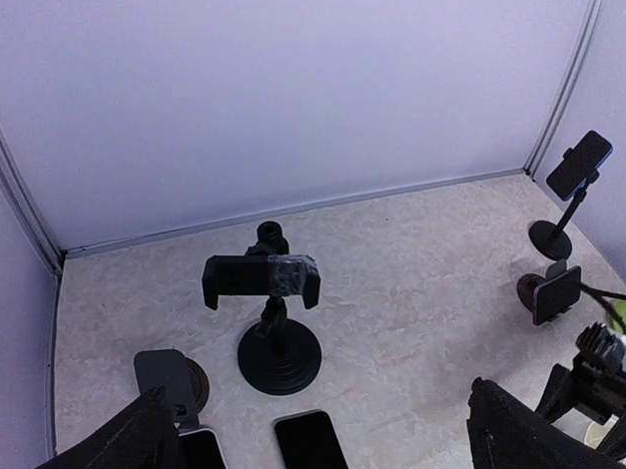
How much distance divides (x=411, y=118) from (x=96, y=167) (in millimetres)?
565

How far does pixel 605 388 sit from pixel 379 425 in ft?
0.894

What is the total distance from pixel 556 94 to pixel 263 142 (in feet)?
2.488

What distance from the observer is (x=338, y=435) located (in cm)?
38.7

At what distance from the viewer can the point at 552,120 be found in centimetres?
76.6

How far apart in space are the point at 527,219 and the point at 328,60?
0.562 m

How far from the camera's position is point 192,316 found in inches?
19.26

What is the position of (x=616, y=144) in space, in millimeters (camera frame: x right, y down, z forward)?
(735, -219, 612)

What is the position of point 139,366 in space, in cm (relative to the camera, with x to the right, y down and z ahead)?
(-20.7, 15.8, 36.6)

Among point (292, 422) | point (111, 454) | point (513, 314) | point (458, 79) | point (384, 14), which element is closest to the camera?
point (111, 454)

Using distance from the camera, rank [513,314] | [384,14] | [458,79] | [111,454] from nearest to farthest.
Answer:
1. [111,454]
2. [384,14]
3. [513,314]
4. [458,79]

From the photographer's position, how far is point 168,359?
1.222 ft

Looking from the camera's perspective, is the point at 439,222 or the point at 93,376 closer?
the point at 93,376

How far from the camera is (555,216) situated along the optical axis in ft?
2.383

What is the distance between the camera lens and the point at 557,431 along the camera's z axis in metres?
0.058

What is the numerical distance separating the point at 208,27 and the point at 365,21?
235mm

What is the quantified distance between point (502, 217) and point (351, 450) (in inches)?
22.79

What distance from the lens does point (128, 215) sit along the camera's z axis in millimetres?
568

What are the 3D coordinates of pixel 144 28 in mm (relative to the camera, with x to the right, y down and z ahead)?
(-220, -268, 369)

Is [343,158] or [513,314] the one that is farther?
[343,158]

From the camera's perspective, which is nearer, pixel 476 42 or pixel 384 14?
pixel 384 14

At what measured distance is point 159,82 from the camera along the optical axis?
1.415ft

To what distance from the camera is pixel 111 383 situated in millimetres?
399
